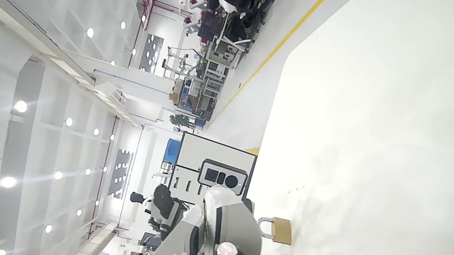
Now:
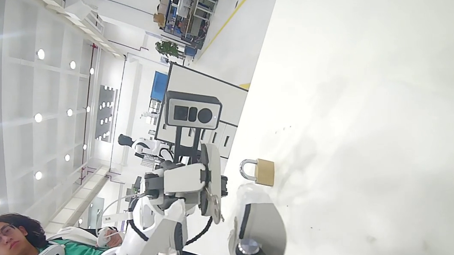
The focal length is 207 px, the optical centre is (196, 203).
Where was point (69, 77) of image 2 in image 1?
[91, 141]
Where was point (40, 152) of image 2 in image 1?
[54, 206]
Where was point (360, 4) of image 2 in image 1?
[357, 82]
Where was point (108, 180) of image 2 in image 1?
[115, 235]
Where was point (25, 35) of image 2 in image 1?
[57, 105]
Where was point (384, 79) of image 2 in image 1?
[391, 143]
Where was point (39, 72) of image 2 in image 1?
[65, 136]
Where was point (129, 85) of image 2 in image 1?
[144, 150]
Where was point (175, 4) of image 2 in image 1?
[188, 86]
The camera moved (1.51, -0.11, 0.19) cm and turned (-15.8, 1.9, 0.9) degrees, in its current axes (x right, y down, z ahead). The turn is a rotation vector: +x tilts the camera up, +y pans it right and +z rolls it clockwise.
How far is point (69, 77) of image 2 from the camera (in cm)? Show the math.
Same point in image 1: (91, 141)
Lens distortion: too large to triangulate
Estimated depth ≈ 495.6 cm
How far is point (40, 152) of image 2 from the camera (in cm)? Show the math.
Same point in image 1: (54, 206)
Lens distortion: too large to triangulate
Estimated depth ≈ 451.8 cm
